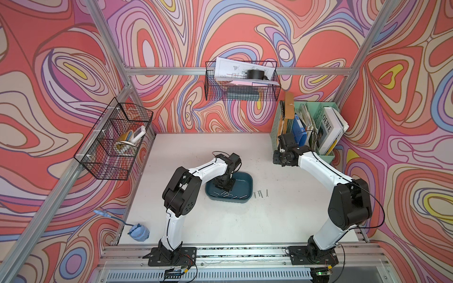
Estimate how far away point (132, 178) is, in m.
1.01
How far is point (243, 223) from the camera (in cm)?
84.8
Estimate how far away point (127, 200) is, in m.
0.96
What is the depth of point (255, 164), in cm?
106.1
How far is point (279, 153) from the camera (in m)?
0.83
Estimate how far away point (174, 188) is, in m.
0.54
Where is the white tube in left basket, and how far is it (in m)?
(138, 133), 0.759 m
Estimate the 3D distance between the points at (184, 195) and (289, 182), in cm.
67.7
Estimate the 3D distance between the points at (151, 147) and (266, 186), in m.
0.81
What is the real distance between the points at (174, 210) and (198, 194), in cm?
9.1
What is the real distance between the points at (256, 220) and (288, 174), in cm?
33.1
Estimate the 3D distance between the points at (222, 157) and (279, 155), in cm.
28.2
